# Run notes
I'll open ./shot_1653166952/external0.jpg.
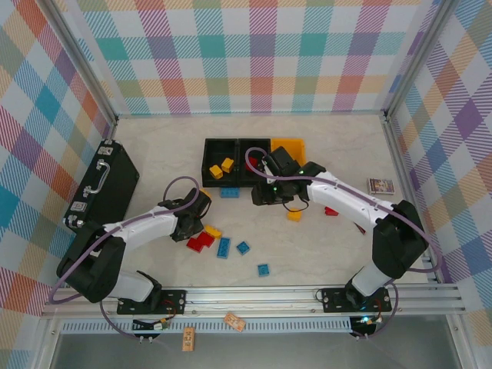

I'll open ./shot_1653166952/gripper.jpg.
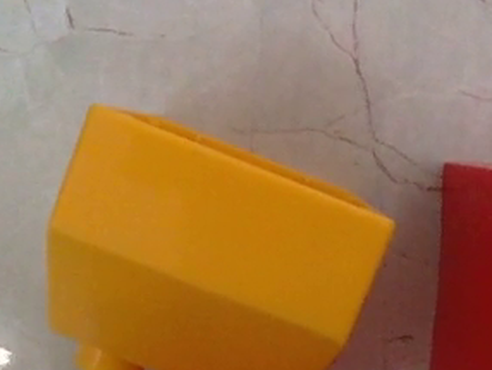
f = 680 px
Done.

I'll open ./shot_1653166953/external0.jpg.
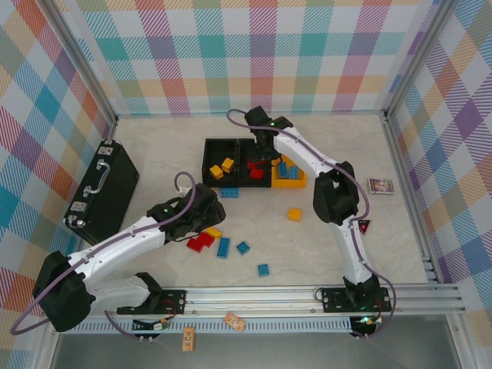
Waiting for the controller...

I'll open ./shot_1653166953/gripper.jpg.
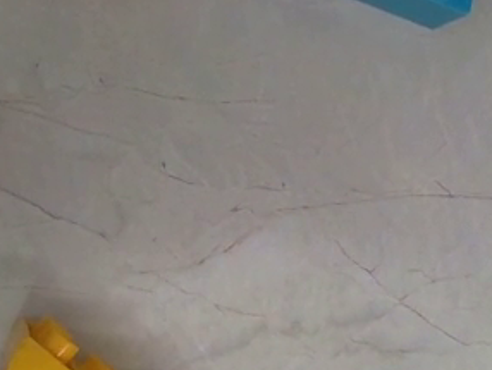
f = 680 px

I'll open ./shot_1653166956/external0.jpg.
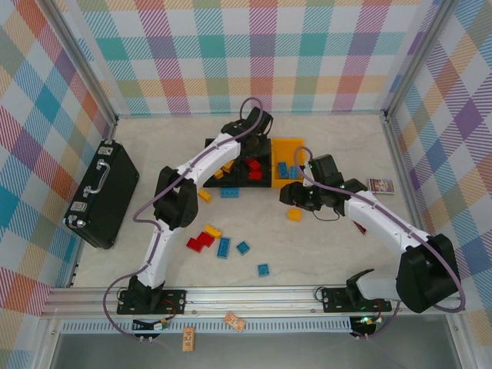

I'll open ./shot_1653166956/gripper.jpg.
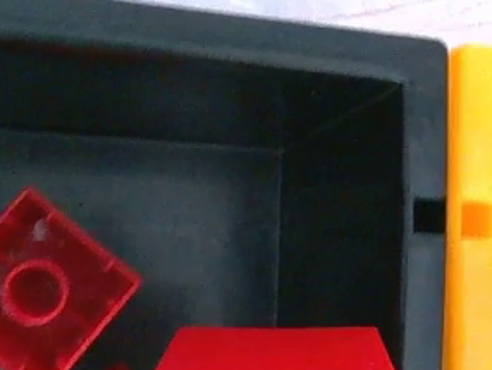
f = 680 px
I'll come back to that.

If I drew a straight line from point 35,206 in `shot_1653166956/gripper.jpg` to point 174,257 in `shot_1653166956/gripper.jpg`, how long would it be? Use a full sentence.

The Euclidean distance from point 35,206 in `shot_1653166956/gripper.jpg` to point 174,257 in `shot_1653166956/gripper.jpg` measures 5 cm.

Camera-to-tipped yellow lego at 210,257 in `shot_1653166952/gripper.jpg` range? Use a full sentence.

Measured from the camera, the tipped yellow lego at 210,257 in `shot_1653166952/gripper.jpg` is 6 cm away.

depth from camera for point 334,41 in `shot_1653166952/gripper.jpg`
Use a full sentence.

Seen from the camera, point 334,41 in `shot_1653166952/gripper.jpg` lies at a depth of 9 cm.

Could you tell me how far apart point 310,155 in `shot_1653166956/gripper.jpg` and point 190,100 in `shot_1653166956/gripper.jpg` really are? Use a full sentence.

Going straight from point 310,155 in `shot_1653166956/gripper.jpg` to point 190,100 in `shot_1653166956/gripper.jpg` covers 4 cm.

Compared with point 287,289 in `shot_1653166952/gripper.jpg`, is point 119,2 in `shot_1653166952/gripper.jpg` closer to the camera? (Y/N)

N

